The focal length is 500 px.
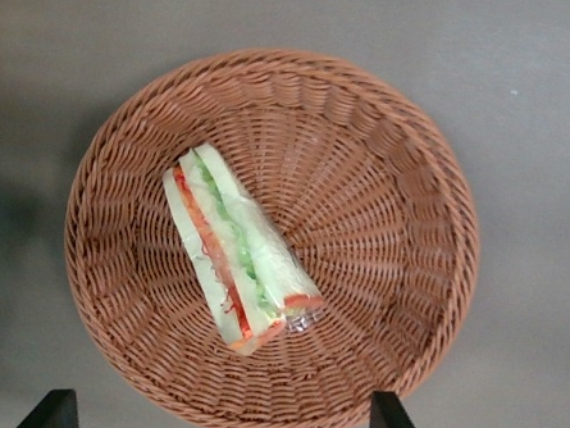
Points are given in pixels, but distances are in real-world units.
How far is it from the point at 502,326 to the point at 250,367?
0.702 feet

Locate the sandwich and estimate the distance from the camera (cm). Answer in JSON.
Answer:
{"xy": [235, 253], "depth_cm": 30.3}

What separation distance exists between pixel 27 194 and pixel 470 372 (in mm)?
403

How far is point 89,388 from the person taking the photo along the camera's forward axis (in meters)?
0.445

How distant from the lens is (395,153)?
35.3cm

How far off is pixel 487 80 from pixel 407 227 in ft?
0.393

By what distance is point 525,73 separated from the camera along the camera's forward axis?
0.367 metres

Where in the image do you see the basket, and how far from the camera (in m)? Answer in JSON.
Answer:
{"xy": [390, 180], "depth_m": 0.376}

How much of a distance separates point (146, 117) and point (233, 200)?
0.270ft

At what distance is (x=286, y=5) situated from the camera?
36.0 cm

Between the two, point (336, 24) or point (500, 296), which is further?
point (500, 296)

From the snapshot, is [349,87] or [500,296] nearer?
[349,87]

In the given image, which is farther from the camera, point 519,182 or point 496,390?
point 496,390

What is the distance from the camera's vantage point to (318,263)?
0.385m

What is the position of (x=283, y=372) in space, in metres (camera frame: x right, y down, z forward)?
(-0.001, 0.134, 0.414)

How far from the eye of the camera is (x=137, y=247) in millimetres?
394

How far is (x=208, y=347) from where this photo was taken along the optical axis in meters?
0.414

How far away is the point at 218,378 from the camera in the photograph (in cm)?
40.7

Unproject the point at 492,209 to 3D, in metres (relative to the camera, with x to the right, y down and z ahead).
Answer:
(0.161, -0.003, 0.392)
